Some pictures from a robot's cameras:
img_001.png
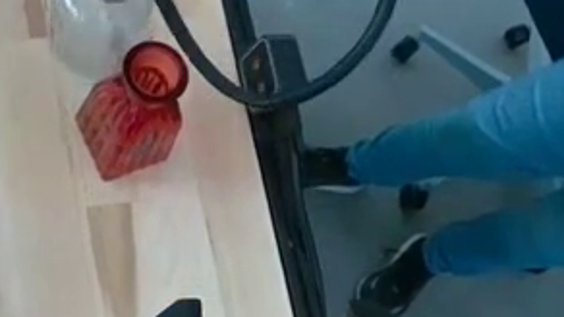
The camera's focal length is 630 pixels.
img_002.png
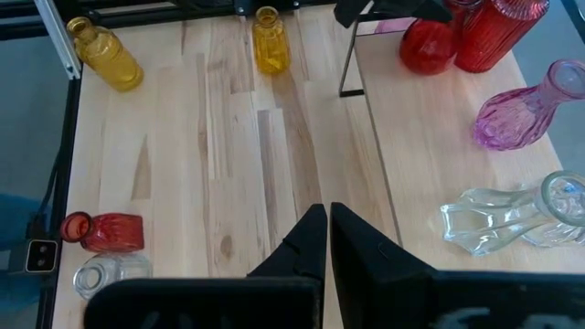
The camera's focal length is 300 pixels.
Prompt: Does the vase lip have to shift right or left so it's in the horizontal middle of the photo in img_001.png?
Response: right

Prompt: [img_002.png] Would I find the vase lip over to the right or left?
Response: right

